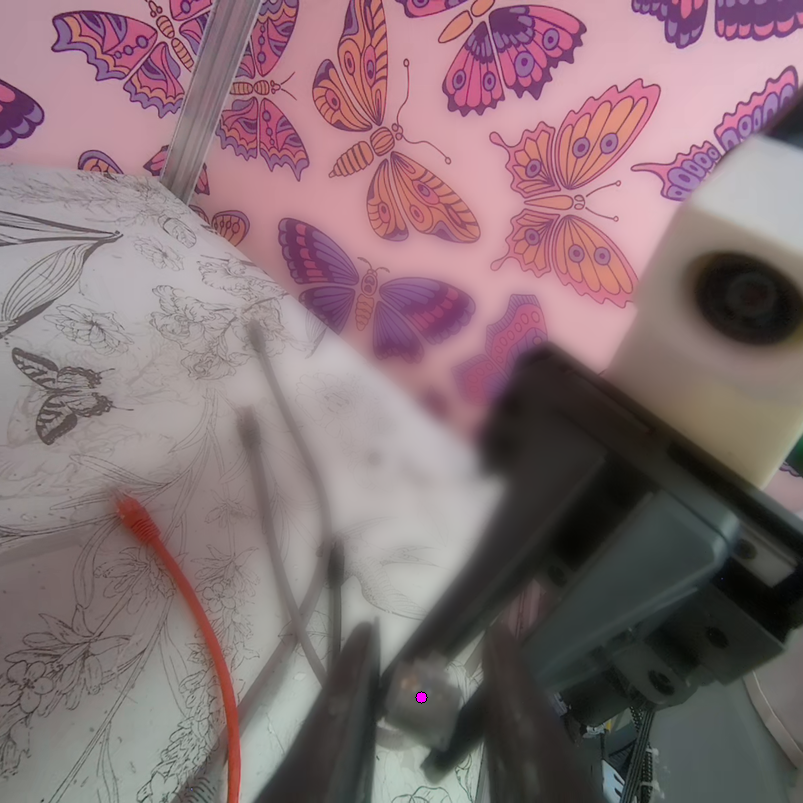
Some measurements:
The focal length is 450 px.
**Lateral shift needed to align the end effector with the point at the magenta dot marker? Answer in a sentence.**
In the left-right direction, the point at the magenta dot marker is displaced from the claw by 0.001 metres to the left.

